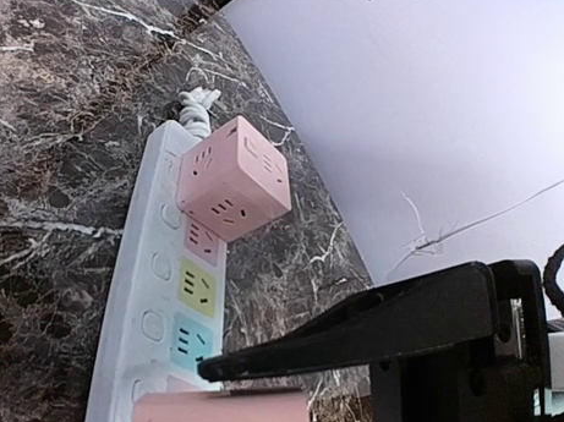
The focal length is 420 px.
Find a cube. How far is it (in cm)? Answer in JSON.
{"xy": [234, 182], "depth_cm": 27.1}
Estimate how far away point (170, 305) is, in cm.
25.1
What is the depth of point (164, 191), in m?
0.29
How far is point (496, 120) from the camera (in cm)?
55.9
